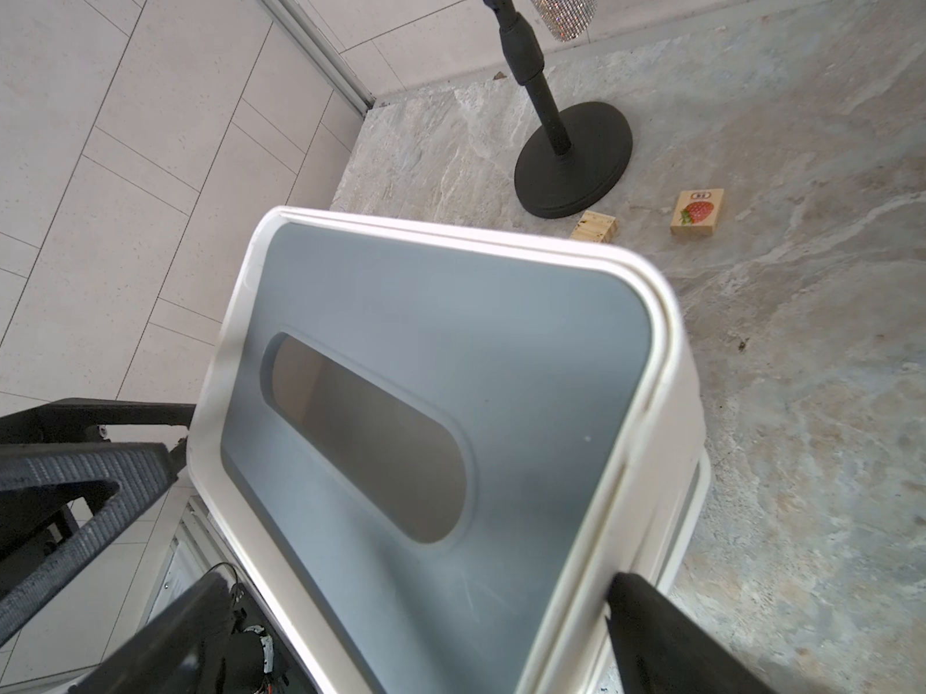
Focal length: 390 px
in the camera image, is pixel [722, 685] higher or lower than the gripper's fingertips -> lower
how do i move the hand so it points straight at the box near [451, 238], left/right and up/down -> right by 0.9 cm, up by 6.7 cm
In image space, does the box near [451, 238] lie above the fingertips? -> yes
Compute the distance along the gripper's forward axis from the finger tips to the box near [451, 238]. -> roughly 6.5 cm
